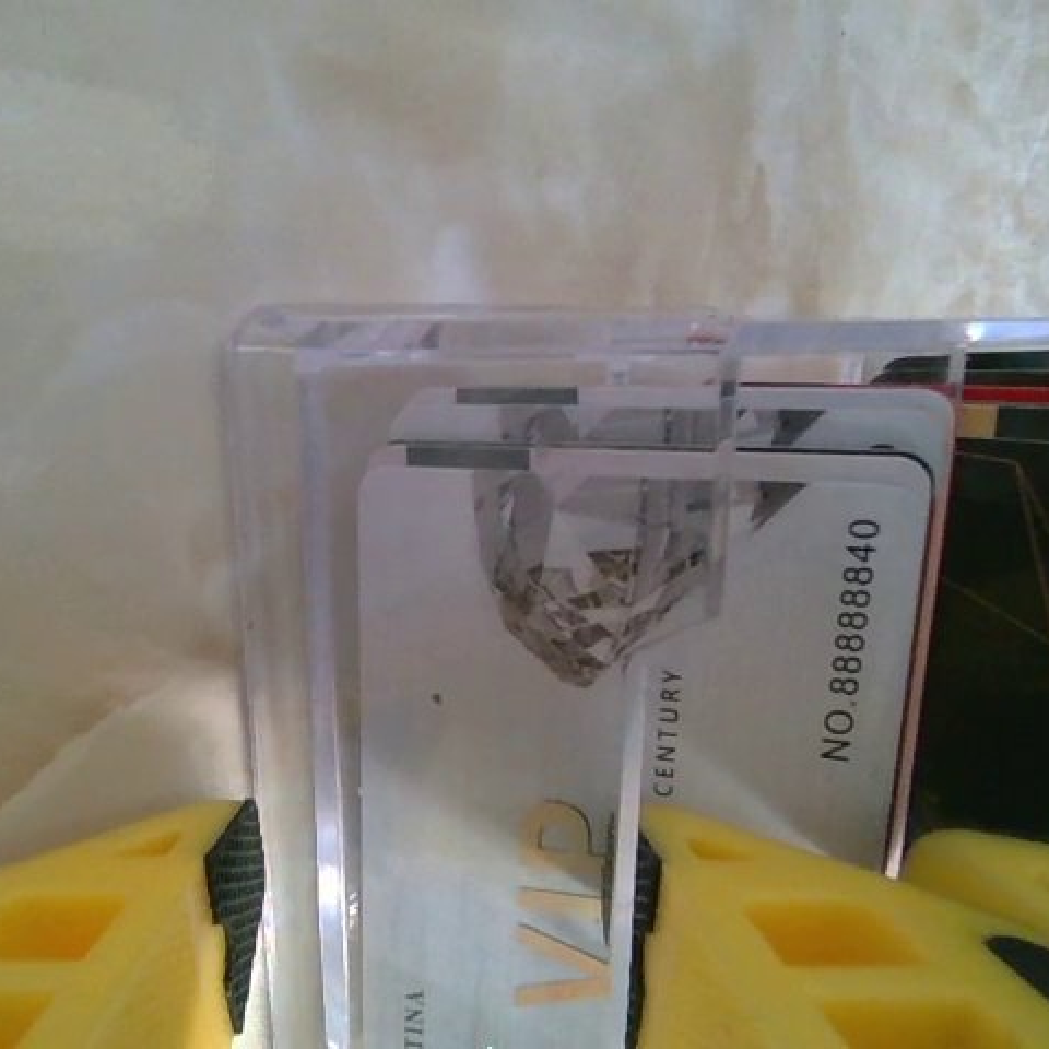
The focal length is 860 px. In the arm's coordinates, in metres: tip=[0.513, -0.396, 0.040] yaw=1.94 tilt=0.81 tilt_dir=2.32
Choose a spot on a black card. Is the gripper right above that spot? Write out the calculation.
Black card: pixel (1030, 656)
Going straight down, the gripper lands at: (432, 845)
Offset right in the picture ≈ 0.048 m
Offset up in the picture ≈ 0.021 m
Picture right, in the arm's axes = (cos(yaw), sin(yaw)) = (cos(1.94), sin(1.94)) = (-0.361, 0.933)
Picture up, in the arm's axes = (-sin(yaw), cos(yaw)) = (-0.933, -0.361)
Move = offset right × picture right + offset up × picture up = 0.048 × (-0.361, 0.933) + 0.021 × (-0.933, -0.361) = (-0.037, 0.037) m
Target = tip + move = (0.513, -0.396) + (-0.037, 0.037) = (0.476, -0.359) m
Length of the move = √((-0.037)² + 0.037²) = 0.052 m
Lined up (within 0.02 m)? 0.052 ≥ 0.02, so no
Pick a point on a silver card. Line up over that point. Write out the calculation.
Silver card: pixel (768, 656)
Going straight down, the gripper lands at: (432, 845)
Offset right in the picture ≈ 0.024 m
Offset up in the picture ≈ 0.022 m
Picture right, in the arm's axes = (cos(yaw), sin(yaw)) = (cos(1.94), sin(1.94)) = (-0.361, 0.933)
Picture up, in the arm's axes = (-sin(yaw), cos(yaw)) = (-0.933, -0.361)
Move = offset right × picture right + offset up × picture up = 0.024 × (-0.361, 0.933) + 0.022 × (-0.933, -0.361) = (-0.029, 0.014) m
Target = tip + move = (0.513, -0.396) + (-0.029, 0.014) = (0.484, -0.382) m
Length of the move = √((-0.029)² + 0.014²) = 0.032 m
Lined up before moving (within 0.02 m)? 0.032 ≥ 0.02, so no
